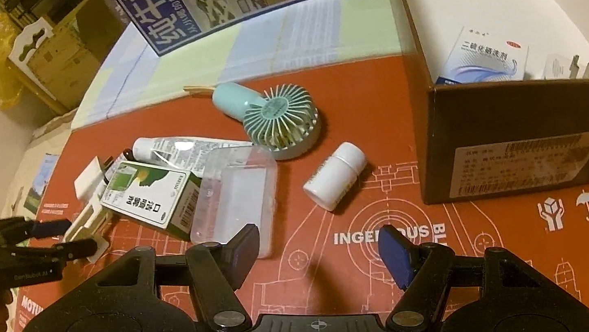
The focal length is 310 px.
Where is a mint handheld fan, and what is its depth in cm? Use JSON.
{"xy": [274, 120], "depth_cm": 24.5}
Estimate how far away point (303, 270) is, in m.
0.206
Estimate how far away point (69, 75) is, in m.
0.942
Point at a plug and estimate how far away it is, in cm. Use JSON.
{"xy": [572, 69], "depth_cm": 18.7}
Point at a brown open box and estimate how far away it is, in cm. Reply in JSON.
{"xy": [523, 157], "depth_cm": 14.4}
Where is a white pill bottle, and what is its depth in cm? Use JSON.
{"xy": [336, 175], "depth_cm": 21.3}
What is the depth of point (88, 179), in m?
0.292
